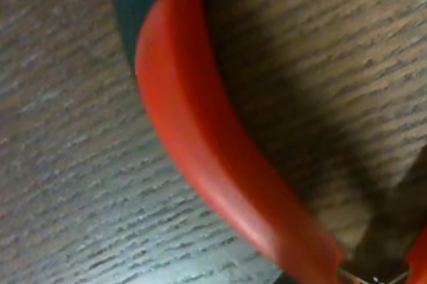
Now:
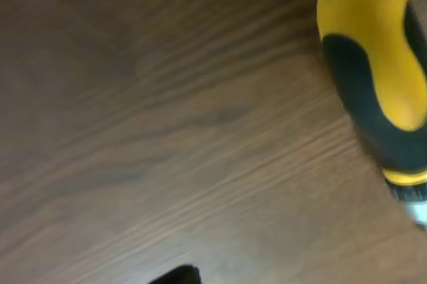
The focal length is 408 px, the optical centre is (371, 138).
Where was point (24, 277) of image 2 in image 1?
out of view
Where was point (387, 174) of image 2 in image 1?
out of view
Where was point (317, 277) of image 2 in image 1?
out of view
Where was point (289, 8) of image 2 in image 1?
out of view
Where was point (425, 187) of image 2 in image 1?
out of view
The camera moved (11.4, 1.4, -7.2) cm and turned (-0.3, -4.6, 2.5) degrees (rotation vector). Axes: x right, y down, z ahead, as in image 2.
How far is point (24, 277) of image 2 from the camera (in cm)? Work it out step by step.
Match in image 1: out of view, so can't triangulate
Depth by eye ≈ 19.4 cm
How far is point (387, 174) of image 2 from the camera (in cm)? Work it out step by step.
Match in image 1: out of view, so can't triangulate
Depth by eye ≈ 13.6 cm
